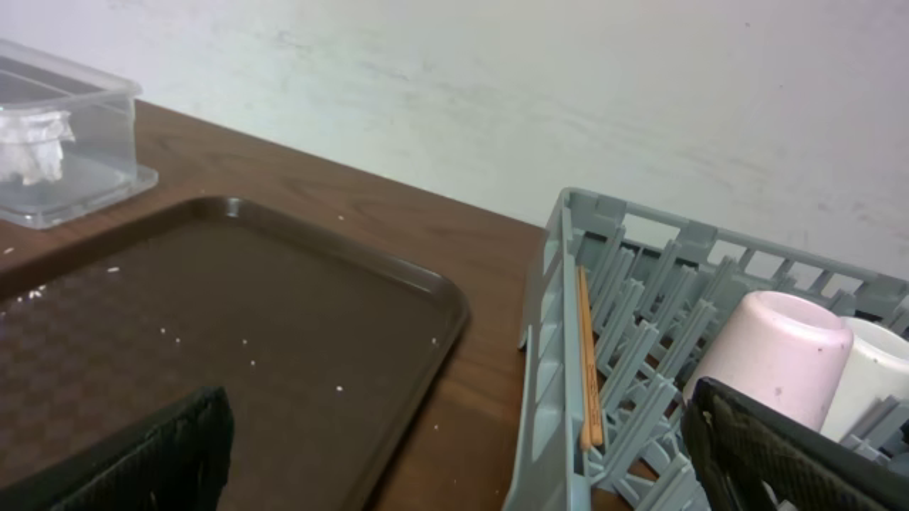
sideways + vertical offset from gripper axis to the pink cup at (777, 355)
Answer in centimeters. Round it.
Right: 18 cm, down: 9 cm.
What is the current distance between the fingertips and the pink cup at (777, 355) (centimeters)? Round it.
Roughly 25 cm.
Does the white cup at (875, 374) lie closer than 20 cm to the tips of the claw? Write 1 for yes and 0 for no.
0
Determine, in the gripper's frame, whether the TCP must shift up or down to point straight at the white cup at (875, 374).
Down.
